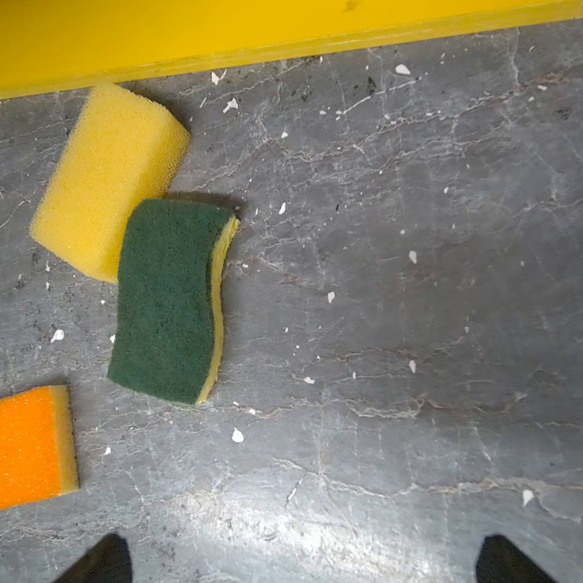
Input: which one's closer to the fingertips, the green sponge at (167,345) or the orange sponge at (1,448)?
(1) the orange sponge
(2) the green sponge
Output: (2)
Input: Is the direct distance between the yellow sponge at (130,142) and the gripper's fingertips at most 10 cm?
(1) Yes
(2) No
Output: (2)
